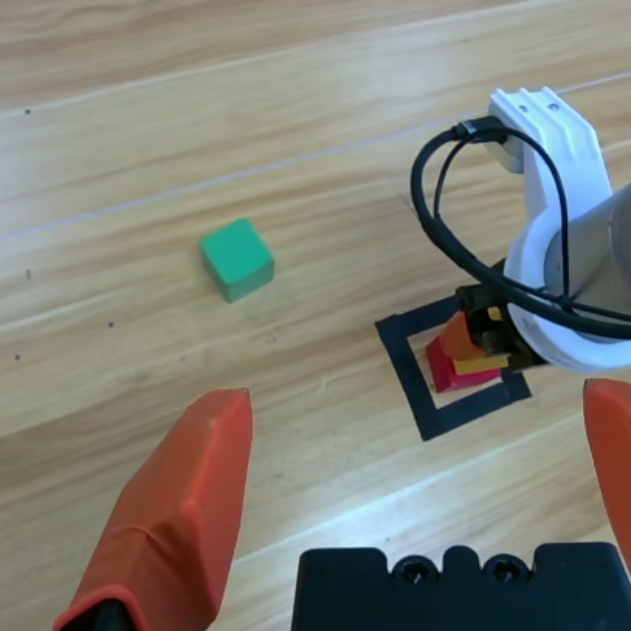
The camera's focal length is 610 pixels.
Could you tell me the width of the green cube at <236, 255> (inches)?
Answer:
1.7 inches.
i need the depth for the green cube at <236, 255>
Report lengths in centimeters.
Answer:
44.1 centimeters.
